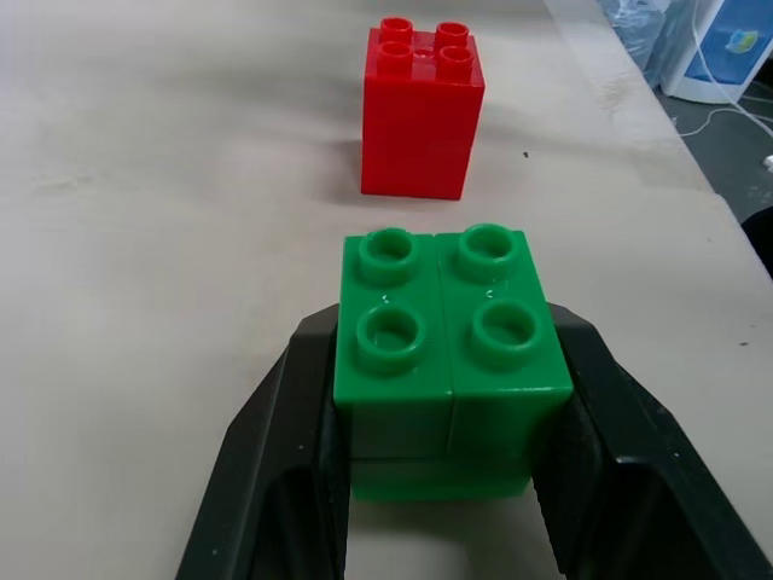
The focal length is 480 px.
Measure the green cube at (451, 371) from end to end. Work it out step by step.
Actual span ≈ 4.5 cm
Endpoints: (445, 234), (457, 498)
Apparent span = sqrt((457 - 445)^2 + (498 - 234)^2) = 264 px
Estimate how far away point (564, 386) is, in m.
0.065
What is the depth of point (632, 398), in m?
0.066
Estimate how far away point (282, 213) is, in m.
0.134
